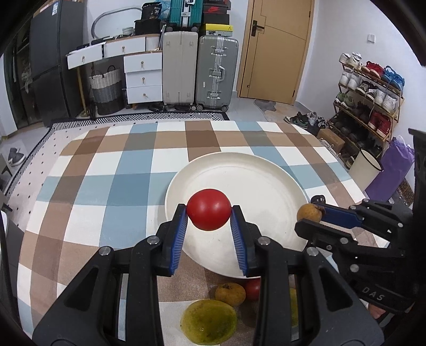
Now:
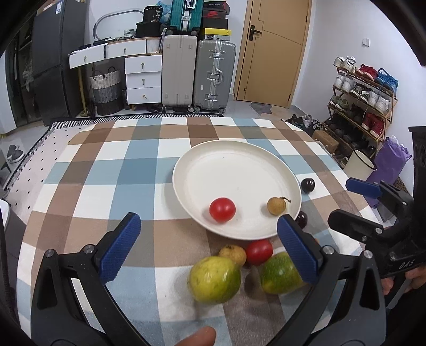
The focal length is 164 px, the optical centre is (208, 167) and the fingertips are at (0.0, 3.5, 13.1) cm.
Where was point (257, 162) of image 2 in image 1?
[263, 177]
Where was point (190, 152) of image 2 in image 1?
[187, 168]
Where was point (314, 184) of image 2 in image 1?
[324, 200]
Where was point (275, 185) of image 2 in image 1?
[283, 202]
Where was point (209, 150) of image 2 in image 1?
[209, 164]
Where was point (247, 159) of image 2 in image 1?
[252, 172]
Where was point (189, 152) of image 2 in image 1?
[187, 168]
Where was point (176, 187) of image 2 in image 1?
[168, 212]
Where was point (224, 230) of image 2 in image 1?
[222, 268]
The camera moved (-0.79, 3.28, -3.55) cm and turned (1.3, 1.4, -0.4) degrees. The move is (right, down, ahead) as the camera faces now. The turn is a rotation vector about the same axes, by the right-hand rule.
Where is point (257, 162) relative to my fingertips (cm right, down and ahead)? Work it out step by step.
In image 1: (263, 177)
Lens distortion: small
With the camera's turn undone = (263, 177) rotated by (-1.3, -1.4, 0.4) degrees = (259, 181)
Disparity in y = 181 − 162 = 19 px
Pixels from centre = 181 − 167 = 14 px
Depth = (focal length × move down − pixels from centre × move ahead) ÷ disparity = (164 × 3.28 − 14 × (-3.55)) ÷ 19 = (537.92 − (-49.7)) ÷ 19 = 587.62 ÷ 19 = 30.9 cm
Right of the camera ≈ 9.6 cm
Down from the camera ≈ -0.8 cm
From the fingertips = (right, down, depth) − fingertips = (9.6, -0.8, 30.9) − (0.0, 3.5, 13.1) = (9.6, -4.3, 17.8) cm
Would closing now pinch that exact spot? no
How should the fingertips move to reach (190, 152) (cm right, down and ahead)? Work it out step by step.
In image 1: (187, 168)
Lens distortion: small
With the camera's turn undone = (187, 168) rotated by (-1.3, -1.4, 0.4) degrees = (183, 172)
Disparity in y = 172 − 152 = 20 px
Pixels from centre = 172 − 167 = 5 px
Depth = (focal length × move down − pixels from centre × move ahead) ÷ disparity = (164 × 3.28 − 5 × (-3.55)) ÷ 20 = (537.92 − (-17.75)) ÷ 20 = 555.67 ÷ 20 = 27.8 cm
Right of the camera ≈ -3.0 cm
Down from the camera ≈ -2.4 cm
From the fingertips = (right, down, depth) − fingertips = (-3.0, -2.4, 27.8) − (0.0, 3.5, 13.1) = (-3.0, -5.9, 14.7) cm
Would closing now pinch that exact spot? no
